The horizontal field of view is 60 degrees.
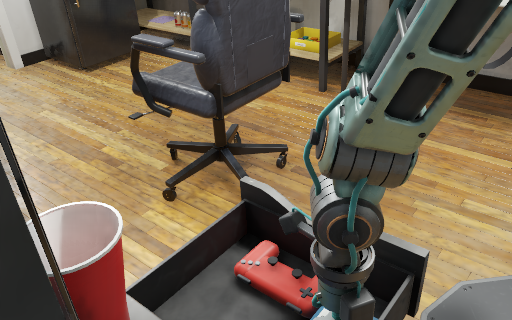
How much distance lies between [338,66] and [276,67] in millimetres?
1578

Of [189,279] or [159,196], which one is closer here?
[189,279]

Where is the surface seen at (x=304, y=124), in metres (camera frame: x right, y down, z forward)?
(0.264, -0.193, 2.434)

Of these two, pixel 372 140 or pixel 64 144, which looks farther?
pixel 64 144

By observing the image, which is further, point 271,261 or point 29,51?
point 29,51

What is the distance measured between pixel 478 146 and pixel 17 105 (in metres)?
2.722

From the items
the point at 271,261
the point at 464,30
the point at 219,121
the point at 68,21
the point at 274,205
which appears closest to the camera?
the point at 464,30

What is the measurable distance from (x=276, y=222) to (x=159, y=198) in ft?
4.215

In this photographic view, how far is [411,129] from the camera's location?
0.357m

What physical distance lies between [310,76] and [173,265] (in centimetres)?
254.7

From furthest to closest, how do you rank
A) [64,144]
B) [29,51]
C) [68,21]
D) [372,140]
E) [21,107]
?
[29,51]
[68,21]
[21,107]
[64,144]
[372,140]

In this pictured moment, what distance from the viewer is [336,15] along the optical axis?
10.147 feet

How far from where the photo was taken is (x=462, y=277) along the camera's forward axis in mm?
1447

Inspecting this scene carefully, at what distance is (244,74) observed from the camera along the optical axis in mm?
1573

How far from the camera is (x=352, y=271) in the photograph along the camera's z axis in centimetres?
45.1

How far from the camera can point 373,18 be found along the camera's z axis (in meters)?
2.933

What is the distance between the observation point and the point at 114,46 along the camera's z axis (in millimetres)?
3455

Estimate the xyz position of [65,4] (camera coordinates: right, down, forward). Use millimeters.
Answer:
(-1332, -1087, 3128)

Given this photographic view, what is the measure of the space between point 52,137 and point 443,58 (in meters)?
2.498

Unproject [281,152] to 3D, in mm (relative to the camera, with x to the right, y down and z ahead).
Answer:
(117, -35, 2061)

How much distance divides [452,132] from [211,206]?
4.249 ft

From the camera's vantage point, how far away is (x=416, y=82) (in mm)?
333

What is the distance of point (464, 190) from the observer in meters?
1.846
